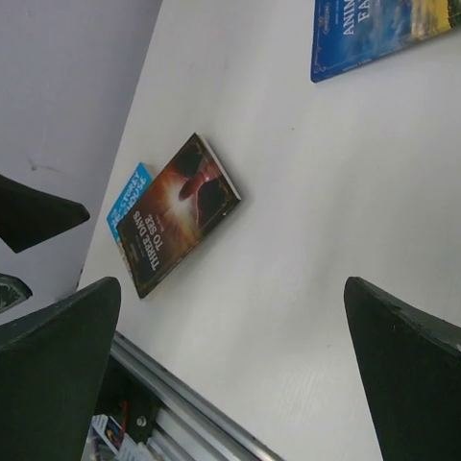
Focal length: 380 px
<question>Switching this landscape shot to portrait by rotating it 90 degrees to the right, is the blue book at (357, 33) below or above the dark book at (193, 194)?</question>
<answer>below</answer>
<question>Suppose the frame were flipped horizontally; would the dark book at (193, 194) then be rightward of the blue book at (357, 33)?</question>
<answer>yes</answer>
